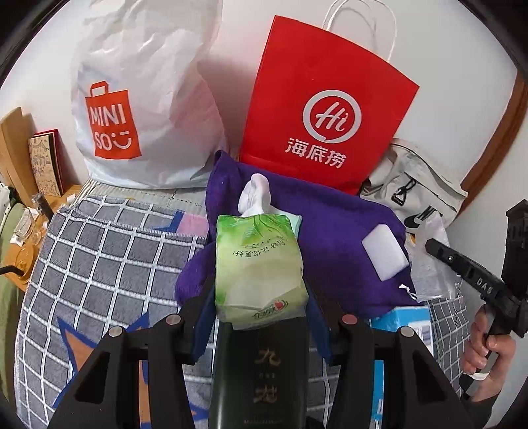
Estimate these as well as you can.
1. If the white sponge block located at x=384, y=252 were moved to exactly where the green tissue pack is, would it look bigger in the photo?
yes
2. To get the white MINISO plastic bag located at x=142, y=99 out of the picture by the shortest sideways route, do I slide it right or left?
left
